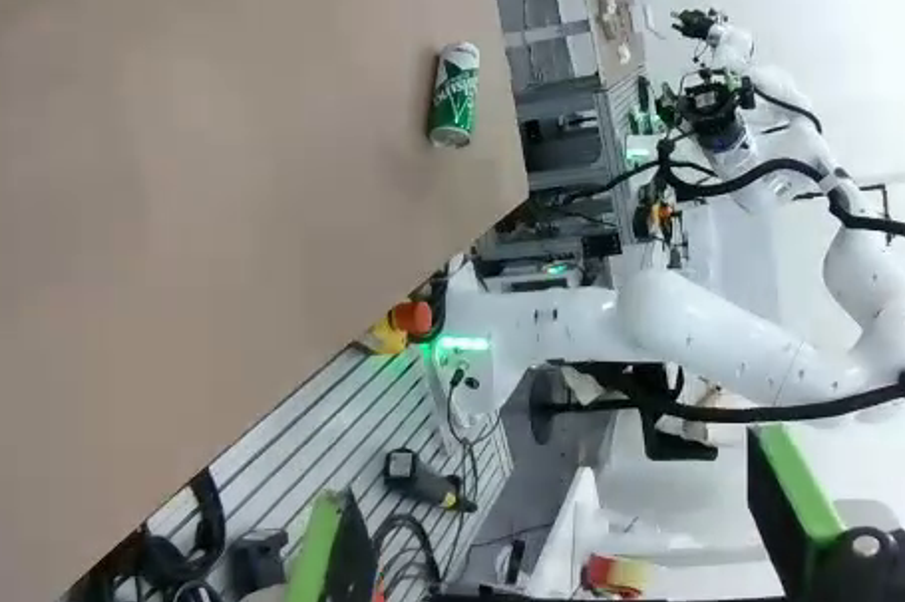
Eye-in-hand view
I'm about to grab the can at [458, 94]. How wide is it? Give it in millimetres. 56 mm.
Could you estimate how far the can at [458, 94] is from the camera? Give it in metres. 0.801 m.
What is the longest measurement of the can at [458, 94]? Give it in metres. 0.120 m.
